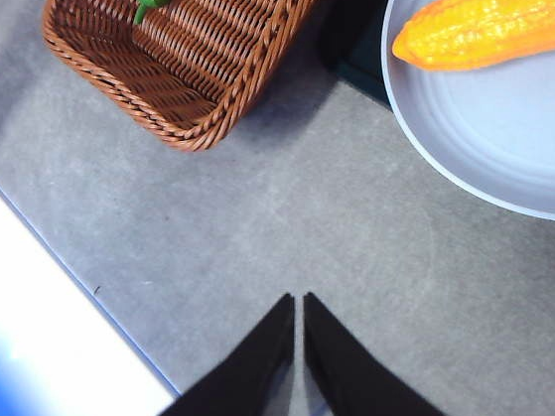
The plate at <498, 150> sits 24.5 cm from the camera.
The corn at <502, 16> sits 21.5 cm from the camera.
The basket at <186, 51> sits 34.8 cm from the camera.
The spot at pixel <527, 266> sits 24.0 cm from the camera.
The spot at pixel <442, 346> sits 25.4 cm from the camera.
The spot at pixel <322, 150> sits 29.8 cm from the camera.
